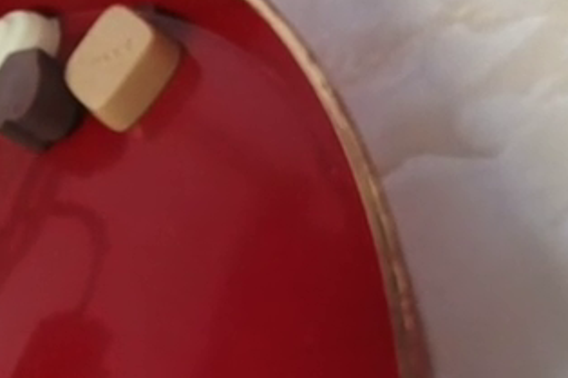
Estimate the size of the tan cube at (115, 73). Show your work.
Real size ≈ 2.5 cm
Opposite edges: (89, 109), (153, 24)
Size in the image = sqrt((153 - 89)^2 + (109 - 24)^2) = 106 px
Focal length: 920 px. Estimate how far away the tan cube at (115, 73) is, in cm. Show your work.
Depth = focal length * real size / size in the image = 920 * 2.5 / 106 = 21.7 cm
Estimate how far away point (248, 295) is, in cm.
17.6
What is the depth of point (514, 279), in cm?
14.8
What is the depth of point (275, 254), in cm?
17.5
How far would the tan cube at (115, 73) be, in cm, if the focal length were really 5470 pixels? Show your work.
Depth = focal length * real size / size in the image = 5470 * 2.5 / 106 = 129.0 cm
